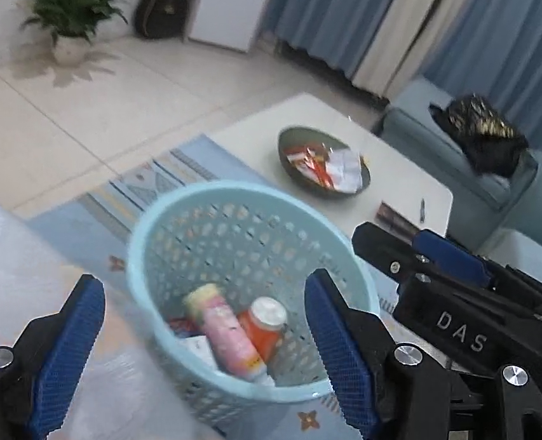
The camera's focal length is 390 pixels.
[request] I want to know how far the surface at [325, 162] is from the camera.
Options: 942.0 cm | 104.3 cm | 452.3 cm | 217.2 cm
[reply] 104.3 cm
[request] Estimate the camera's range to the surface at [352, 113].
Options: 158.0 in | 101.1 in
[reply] 101.1 in
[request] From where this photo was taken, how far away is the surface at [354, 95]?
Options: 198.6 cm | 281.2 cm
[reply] 281.2 cm
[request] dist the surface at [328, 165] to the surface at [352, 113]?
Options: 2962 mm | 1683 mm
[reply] 1683 mm
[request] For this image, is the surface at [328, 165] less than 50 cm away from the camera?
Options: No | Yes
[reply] No
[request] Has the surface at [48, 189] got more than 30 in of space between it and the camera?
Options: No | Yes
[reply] Yes
